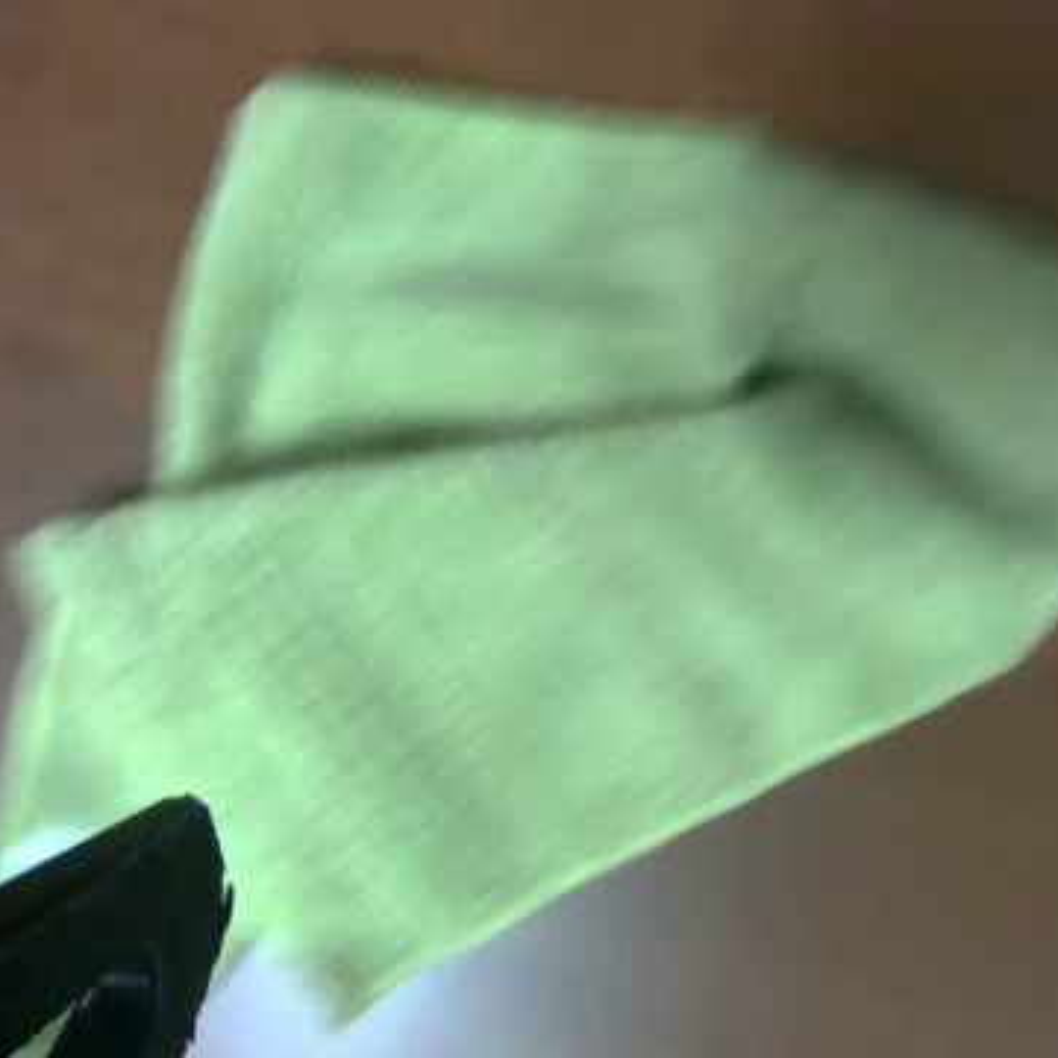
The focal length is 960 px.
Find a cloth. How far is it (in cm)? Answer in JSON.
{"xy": [668, 424], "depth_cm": 25.3}
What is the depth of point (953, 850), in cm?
26.0
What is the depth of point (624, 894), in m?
0.262
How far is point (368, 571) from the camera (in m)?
0.257
